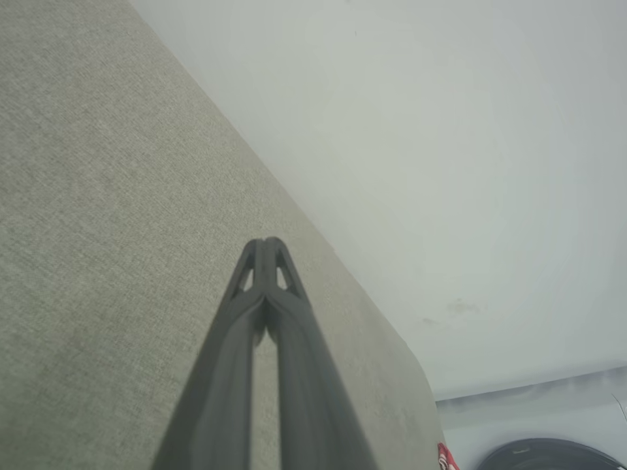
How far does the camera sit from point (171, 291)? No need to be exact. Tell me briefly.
Close to 19 cm.
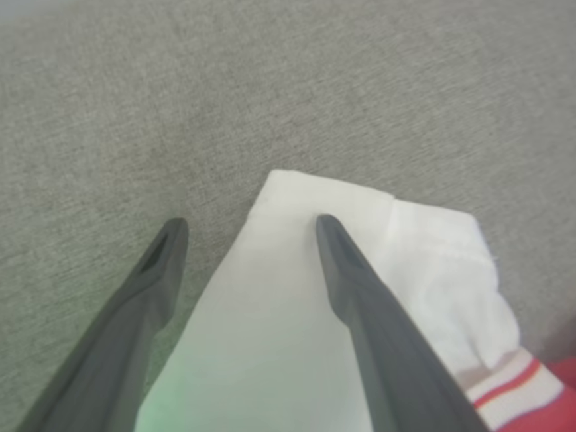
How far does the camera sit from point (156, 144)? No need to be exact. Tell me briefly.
Close to 12 cm.
